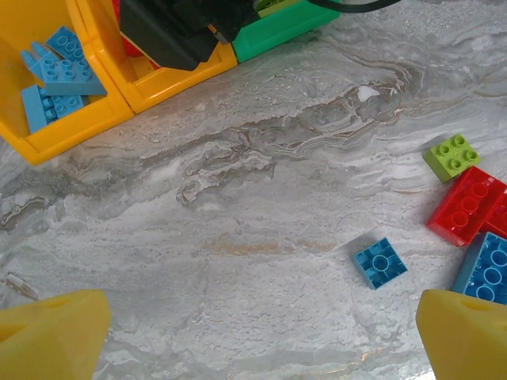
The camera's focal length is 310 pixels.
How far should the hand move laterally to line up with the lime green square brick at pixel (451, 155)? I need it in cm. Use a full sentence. Taken left-right from the claw, the lime green square brick at pixel (451, 155) is located 17.2 cm to the right.
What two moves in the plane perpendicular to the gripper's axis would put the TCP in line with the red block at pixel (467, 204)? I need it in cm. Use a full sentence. It's 17.7 cm to the right and 5.3 cm down in the gripper's frame.
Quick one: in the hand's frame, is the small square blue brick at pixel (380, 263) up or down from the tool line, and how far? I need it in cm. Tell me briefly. It's 9.4 cm down in the gripper's frame.
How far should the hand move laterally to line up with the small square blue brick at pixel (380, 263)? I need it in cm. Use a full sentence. Taken left-right from the claw, the small square blue brick at pixel (380, 263) is located 10.0 cm to the right.
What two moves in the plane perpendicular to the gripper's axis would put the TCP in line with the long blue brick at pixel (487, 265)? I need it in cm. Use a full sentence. Move the gripper 18.3 cm to the right and 9.0 cm down.
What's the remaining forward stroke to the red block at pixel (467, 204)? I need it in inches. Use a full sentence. For the fingertips to be even with the red block at pixel (467, 204), the arm must advance 6.5 in.
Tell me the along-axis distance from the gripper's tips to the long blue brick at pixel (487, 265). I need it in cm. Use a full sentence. The long blue brick at pixel (487, 265) lies ahead of the gripper tips, along the gripper axis, by 13.1 cm.
